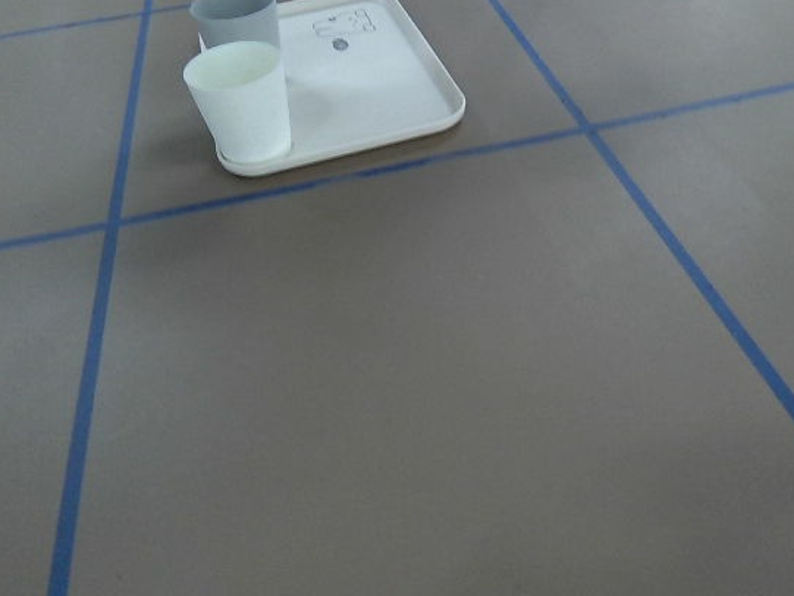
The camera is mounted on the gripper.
**Question:** Please work out how wide the cup at 235,80 is. Answer in mm. Roughly is fine.
**Answer:** 69

**Question:** The cup at 235,80 and the tray: which one is nearer to the camera?
**Answer:** cup

